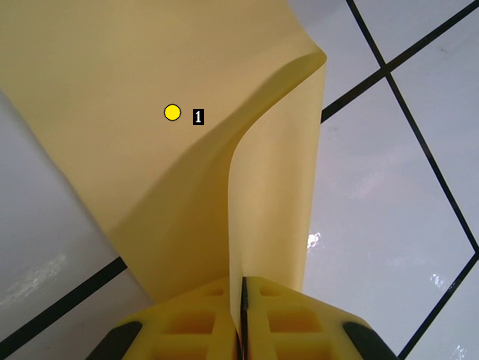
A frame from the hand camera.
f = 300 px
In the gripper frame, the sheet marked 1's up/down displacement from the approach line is 51 millimeters up.
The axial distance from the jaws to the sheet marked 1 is 23 millimeters.
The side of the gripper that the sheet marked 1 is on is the left.
